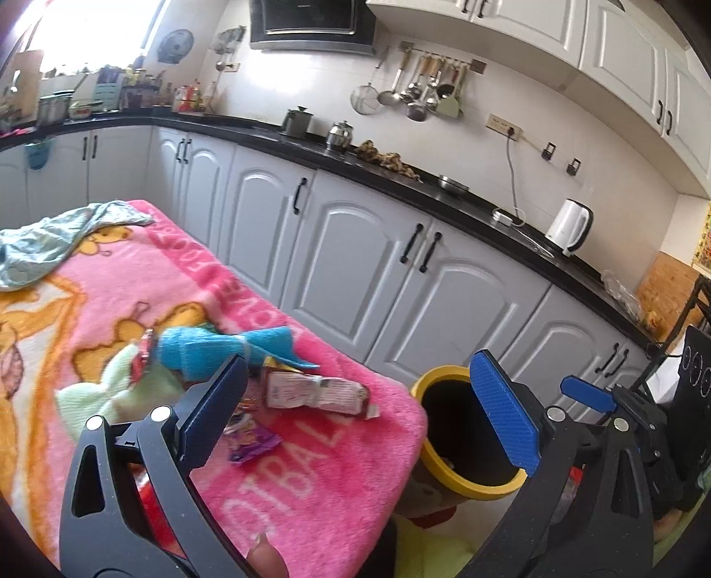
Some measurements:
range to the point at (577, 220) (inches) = 31.4
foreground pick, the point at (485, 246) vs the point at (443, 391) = point at (443, 391)
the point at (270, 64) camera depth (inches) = 49.8
